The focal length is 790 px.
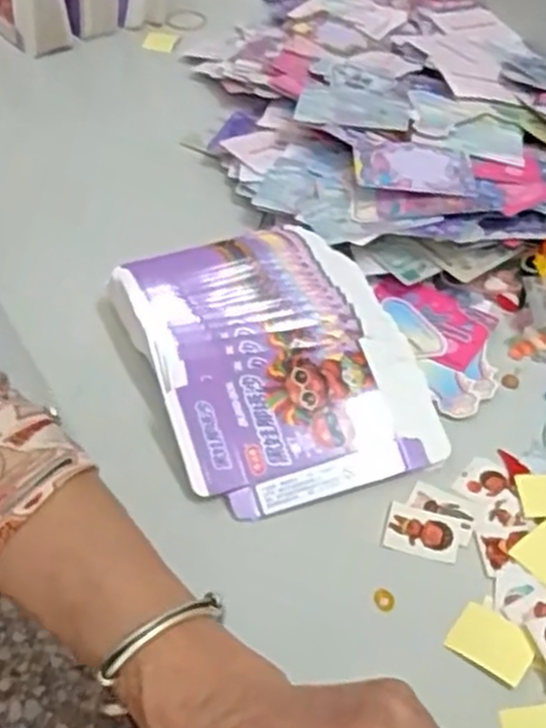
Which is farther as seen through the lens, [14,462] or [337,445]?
[337,445]

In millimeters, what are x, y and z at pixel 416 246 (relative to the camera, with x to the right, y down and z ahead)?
(102, -82, 561)

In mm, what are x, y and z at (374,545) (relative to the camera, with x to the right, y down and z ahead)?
(55, 99, 423)

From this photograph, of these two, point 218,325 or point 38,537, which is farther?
point 218,325

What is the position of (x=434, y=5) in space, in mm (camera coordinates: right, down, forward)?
(178, -393, 890)

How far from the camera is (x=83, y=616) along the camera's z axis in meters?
0.305

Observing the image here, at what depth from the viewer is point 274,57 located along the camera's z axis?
76.5 centimetres

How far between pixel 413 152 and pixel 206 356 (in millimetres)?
249

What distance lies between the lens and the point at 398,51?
78.6cm

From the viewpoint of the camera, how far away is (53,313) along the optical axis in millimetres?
791

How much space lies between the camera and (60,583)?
31.3 centimetres

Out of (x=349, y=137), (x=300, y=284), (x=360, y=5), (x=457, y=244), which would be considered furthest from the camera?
(x=360, y=5)

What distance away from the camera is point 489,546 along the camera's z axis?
42.1cm

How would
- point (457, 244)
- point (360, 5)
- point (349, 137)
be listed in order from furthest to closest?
point (360, 5) → point (349, 137) → point (457, 244)

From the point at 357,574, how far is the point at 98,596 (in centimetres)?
15.7

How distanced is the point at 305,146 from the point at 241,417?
294 mm

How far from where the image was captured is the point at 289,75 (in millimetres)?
729

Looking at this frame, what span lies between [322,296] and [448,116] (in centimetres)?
24.5

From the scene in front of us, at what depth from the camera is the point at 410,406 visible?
0.461 m

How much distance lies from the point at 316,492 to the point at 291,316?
4.31 inches

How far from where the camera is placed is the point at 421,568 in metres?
0.411

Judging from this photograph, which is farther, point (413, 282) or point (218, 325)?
point (413, 282)

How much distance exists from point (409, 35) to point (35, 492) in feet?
2.187
